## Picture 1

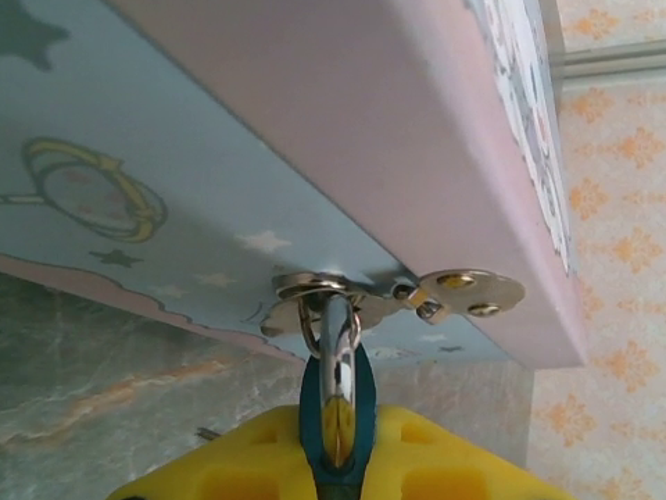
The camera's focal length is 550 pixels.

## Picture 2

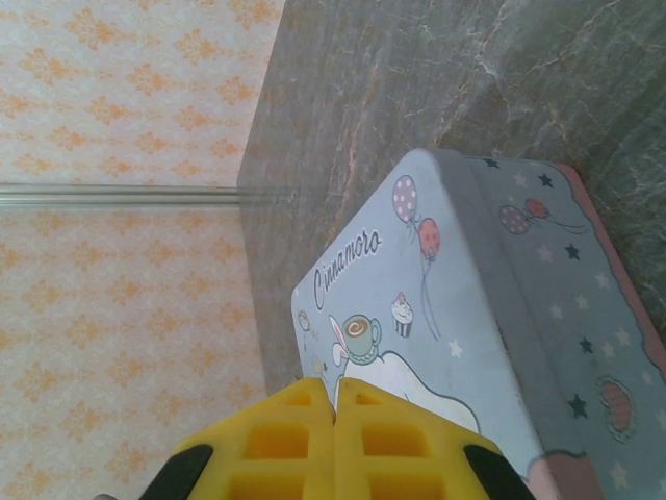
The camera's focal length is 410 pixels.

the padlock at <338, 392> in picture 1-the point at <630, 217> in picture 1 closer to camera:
the padlock at <338, 392> in picture 1
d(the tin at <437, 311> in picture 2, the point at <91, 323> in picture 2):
73 cm
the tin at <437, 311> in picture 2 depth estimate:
13 cm
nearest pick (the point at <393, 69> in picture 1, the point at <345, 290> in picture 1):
the point at <393, 69> in picture 1
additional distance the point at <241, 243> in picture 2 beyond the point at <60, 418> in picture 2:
23 cm
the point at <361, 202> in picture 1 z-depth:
6 cm
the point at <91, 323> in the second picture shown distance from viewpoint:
69 cm
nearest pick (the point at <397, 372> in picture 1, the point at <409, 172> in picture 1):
the point at <409, 172> in picture 1
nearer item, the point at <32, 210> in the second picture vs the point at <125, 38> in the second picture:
the point at <125, 38> in the second picture
